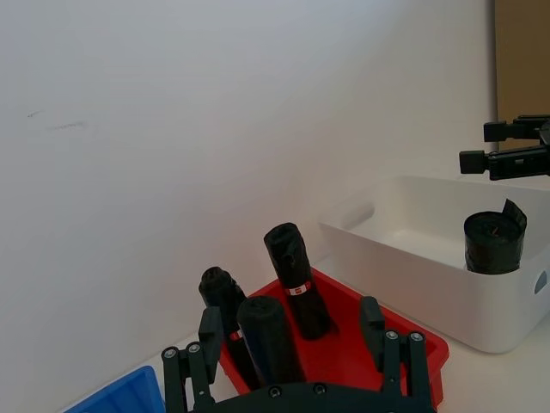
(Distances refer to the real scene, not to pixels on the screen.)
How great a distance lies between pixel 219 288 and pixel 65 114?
0.923 feet

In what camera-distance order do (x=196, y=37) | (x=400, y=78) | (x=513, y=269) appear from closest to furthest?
1. (x=513, y=269)
2. (x=196, y=37)
3. (x=400, y=78)

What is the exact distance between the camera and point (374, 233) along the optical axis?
0.612 meters

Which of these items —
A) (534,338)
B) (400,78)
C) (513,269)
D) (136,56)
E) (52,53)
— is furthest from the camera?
(400,78)

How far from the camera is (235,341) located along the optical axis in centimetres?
37.6

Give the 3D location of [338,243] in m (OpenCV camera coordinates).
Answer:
(0.091, 0.062, 0.500)

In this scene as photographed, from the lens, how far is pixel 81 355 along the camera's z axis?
0.463 m

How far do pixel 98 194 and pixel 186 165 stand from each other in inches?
4.76

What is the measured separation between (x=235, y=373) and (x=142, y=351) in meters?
0.227

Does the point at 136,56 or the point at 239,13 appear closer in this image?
the point at 136,56

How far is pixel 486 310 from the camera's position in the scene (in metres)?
0.328

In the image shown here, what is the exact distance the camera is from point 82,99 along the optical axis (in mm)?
412

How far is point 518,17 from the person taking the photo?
2.253ft

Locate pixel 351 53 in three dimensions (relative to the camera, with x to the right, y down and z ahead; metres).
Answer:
(0.132, -0.259, 0.590)

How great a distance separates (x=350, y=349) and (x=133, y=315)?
12.11 inches

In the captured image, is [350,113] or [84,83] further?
[350,113]

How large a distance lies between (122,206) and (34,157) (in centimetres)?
11.5

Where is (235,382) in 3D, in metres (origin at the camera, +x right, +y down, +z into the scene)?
(-0.042, 0.184, 0.343)

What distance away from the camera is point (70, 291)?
44.1cm

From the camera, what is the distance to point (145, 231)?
47.6 centimetres

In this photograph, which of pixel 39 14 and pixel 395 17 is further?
pixel 395 17

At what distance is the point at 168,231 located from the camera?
491 mm

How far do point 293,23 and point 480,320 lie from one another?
18.78 inches
